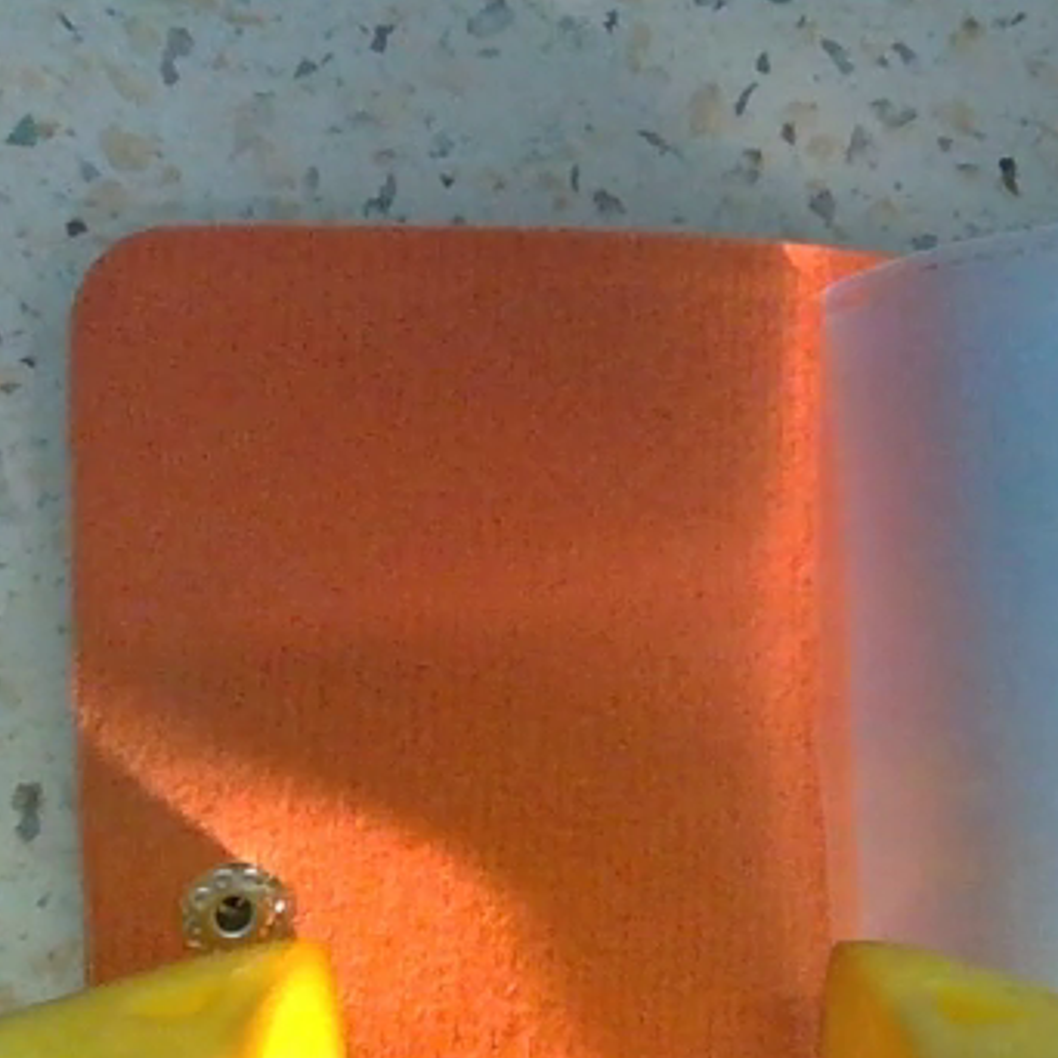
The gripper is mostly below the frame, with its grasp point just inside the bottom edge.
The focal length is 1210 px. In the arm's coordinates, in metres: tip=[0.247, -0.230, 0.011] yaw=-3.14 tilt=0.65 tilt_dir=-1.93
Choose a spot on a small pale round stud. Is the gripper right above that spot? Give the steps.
Small pale round stud: pixel (239, 904)
Going straight down, the gripper lands at: (562, 999)
Gap right in the image ≈ -0.026 m
Gap up in the image ≈ 0.008 m
Image right, in the arm's axes = (cos(yaw), sin(yaw)) = (cos(-3.14), sin(-3.14)) = (-1.000, -0.002)
Image up, in the arm's axes = (-sin(yaw), cos(yaw)) = (0.002, -1.000)
Move = gap right * image right + gap up * image up = -0.026 * (-1.000, -0.002) + 0.008 * (0.002, -1.000) = (0.026, -0.008) m
Goal = tip + move = (0.247, -0.230) + (0.026, -0.008) = (0.273, -0.238) m
Length of the move = sqrt(0.026^2 + (-0.008)^2) = 0.027 m
Lined up (within 0.02 m)? 0.027 >= 0.02, so no
